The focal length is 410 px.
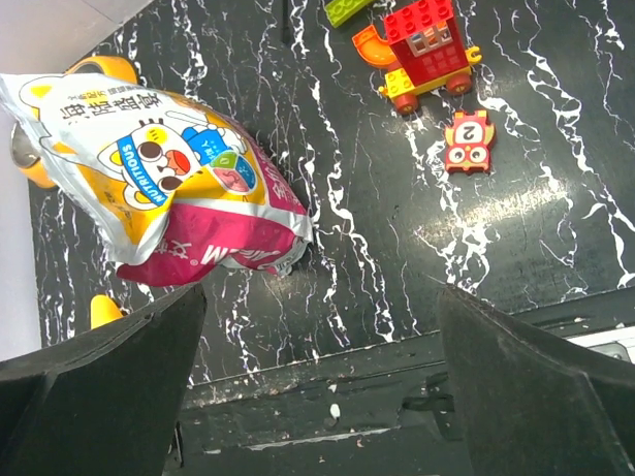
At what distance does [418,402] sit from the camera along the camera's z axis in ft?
1.547

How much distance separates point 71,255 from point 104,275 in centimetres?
11.3

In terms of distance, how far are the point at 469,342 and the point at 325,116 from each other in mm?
494

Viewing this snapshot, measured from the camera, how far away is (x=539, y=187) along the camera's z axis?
1.421 ft

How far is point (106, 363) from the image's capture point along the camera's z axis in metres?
0.083

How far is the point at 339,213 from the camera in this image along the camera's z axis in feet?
1.779

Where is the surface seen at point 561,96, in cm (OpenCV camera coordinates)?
(26.4, -15.3, 43.2)

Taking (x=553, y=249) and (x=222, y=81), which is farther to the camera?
(x=222, y=81)

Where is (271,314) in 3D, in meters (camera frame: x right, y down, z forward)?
(-0.066, 0.109, 0.577)

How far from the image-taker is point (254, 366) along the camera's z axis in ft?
1.907

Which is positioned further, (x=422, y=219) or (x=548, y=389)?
(x=422, y=219)

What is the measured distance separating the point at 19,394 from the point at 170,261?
362 mm

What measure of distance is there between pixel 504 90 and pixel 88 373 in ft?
1.644

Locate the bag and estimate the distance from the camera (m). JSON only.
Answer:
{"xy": [214, 180], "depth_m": 0.427}

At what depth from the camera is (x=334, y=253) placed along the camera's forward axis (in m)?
0.540

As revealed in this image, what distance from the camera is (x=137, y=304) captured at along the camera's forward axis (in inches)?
27.74

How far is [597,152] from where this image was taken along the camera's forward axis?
0.411m

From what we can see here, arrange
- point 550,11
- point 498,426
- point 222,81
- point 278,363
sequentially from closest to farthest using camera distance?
point 498,426
point 550,11
point 278,363
point 222,81
